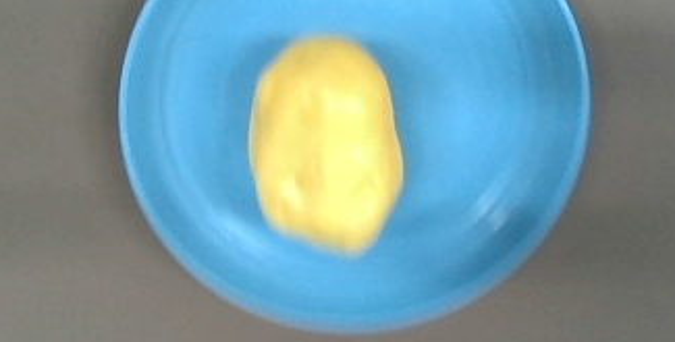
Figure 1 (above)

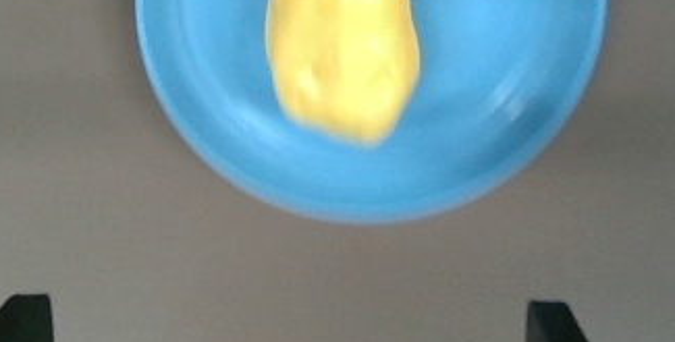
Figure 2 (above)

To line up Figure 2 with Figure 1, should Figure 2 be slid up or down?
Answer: Down
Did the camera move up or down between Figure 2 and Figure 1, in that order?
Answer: Up
